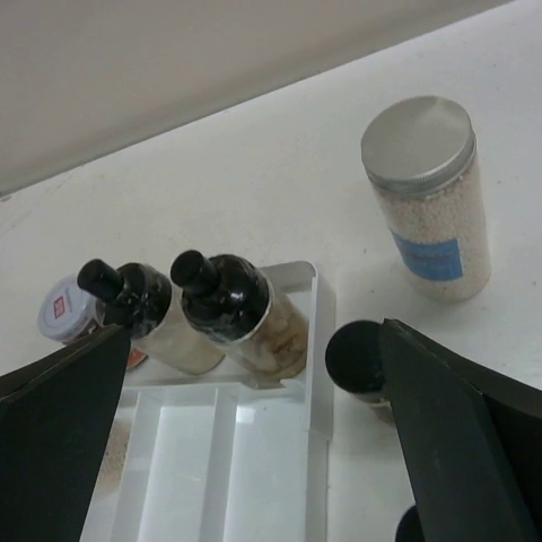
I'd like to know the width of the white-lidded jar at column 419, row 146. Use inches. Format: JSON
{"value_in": 2.1}
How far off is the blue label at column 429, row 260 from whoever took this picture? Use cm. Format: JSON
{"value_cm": 28.3}
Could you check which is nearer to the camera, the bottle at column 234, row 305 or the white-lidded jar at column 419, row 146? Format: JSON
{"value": "white-lidded jar"}
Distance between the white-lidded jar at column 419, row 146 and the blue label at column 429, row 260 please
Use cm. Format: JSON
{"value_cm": 8.3}
